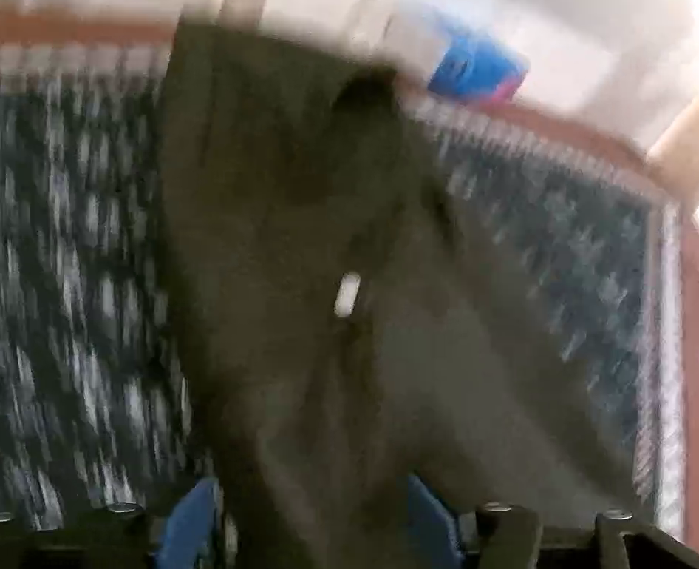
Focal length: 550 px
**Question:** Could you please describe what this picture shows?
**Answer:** A blurry view from above shows a dark olive-brown piece of fabric, possibly a garment, with a small white mark or object near its middle, spread over a dark patterned rug with a reddish-brown border, while a blue and white package sits at the top and black and blue gripper parts show along the bottom edge.

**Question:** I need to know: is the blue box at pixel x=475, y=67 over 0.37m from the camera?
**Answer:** Yes

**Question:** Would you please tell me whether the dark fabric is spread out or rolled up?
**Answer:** The dark fabric is spread out over the patterned rug.

